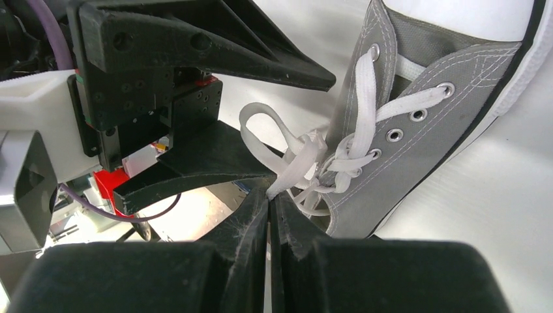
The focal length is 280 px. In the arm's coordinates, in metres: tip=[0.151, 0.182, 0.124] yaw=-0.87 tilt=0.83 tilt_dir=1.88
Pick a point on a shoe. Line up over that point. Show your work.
Shoe: at (448, 58)
Spot straight below the gripper: (340, 144)
Error right in the picture ≈ 0.044 m
Error up in the picture ≈ 0.065 m
Picture right, in the arm's axes = (cos(yaw), sin(yaw)) = (cos(-0.87), sin(-0.87)) = (0.645, -0.764)
Picture up, in the arm's axes = (-sin(yaw), cos(yaw)) = (0.764, 0.645)
Move = error right · picture right + error up · picture up = 0.044 · (0.645, -0.764) + 0.065 · (0.764, 0.645) = (0.078, 0.008) m
Target = tip + move = (0.151, 0.182) + (0.078, 0.008) = (0.229, 0.190) m
Length of the move = √(0.078² + 0.008²) = 0.078 m
Lined up before moving (within 0.02 m)? 0.078 ≥ 0.02, so no
